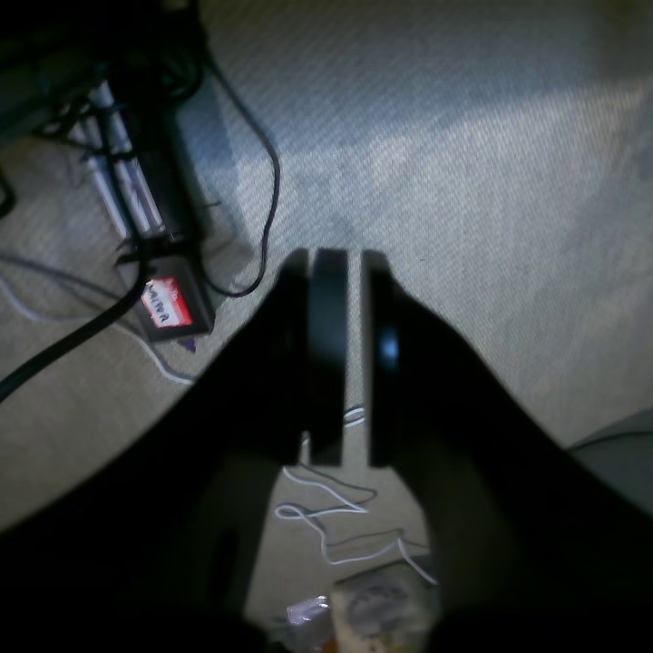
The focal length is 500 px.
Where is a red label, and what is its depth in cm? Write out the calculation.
Location: (164, 300)
Edges: (154, 278), (174, 327)
Apparent size = sqrt((174 - 154)**2 + (327 - 278)**2) = 53 px
Real size ~ 7.3 cm
Depth = focal length * real size / apparent size = 500 * 7.3 / 53 = 68.9 cm
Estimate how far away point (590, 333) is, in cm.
89.6
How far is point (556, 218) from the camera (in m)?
0.744
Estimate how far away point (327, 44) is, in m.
0.563
